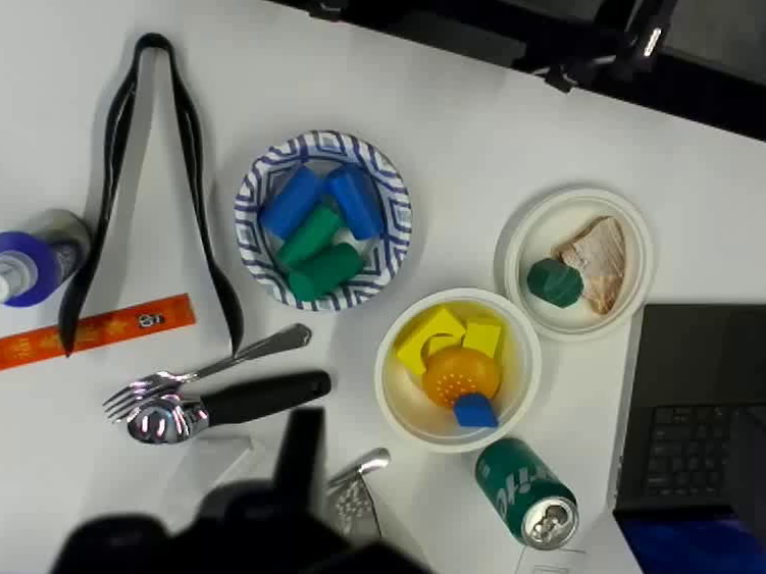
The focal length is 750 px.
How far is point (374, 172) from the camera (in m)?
0.637
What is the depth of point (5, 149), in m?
0.600
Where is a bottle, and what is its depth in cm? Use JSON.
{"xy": [41, 256], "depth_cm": 49.8}
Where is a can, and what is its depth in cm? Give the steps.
Pixel: (526, 494)
Edges: (501, 518), (552, 471)
Apparent size = sqrt((552 - 501)^2 + (518 - 471)^2) = 69 px
Physical size: about 6.3 cm
Distance = focal length * physical size / apparent size = 750 * 6.3 / 69 = 68.5 cm
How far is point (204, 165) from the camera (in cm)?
63.2
